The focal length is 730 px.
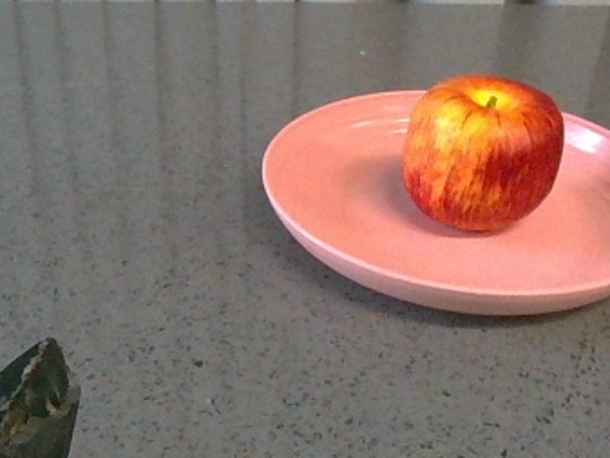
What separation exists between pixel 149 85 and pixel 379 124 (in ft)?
0.612

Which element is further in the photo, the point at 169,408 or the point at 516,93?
the point at 516,93

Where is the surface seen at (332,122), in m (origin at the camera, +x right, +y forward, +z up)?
(0.015, 0.397, 0.059)

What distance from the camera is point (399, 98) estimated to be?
422mm

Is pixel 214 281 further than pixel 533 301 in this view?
Yes

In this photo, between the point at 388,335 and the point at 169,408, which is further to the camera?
the point at 388,335

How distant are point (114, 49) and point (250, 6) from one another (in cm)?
16.8

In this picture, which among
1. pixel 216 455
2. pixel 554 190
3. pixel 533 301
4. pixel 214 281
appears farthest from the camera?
pixel 554 190

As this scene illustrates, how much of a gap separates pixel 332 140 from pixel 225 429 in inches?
7.70

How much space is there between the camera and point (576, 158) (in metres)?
0.389

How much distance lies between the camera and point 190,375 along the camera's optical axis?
0.261 m

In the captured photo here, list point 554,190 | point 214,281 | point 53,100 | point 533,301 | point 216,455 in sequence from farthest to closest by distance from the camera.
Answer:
point 53,100, point 554,190, point 214,281, point 533,301, point 216,455

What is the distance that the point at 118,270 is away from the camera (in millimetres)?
315

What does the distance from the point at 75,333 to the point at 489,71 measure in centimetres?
39.1

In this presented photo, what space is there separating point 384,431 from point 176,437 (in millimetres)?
68

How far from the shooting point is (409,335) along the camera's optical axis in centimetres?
28.0

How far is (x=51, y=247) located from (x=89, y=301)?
49 mm

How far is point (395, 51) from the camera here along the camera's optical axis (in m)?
0.584

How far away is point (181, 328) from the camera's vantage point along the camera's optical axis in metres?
0.283

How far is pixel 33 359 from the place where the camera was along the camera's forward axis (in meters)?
0.089

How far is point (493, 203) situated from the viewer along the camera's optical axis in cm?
31.4

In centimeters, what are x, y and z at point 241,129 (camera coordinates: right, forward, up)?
(-3.9, 44.6, 6.2)

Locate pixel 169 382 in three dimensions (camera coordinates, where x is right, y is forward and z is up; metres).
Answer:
(-0.048, 0.257, -0.054)
